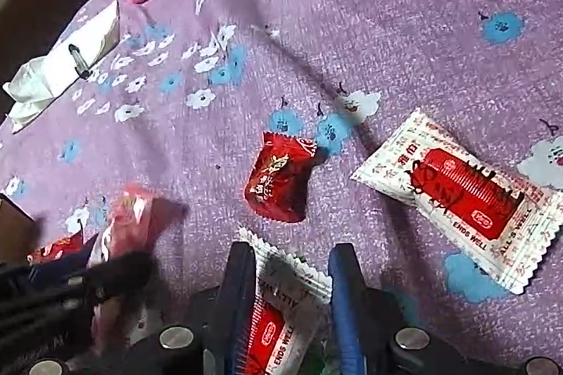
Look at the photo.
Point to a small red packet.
(x=280, y=178)
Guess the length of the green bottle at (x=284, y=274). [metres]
I don't see a green bottle.
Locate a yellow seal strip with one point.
I can't see the yellow seal strip here.
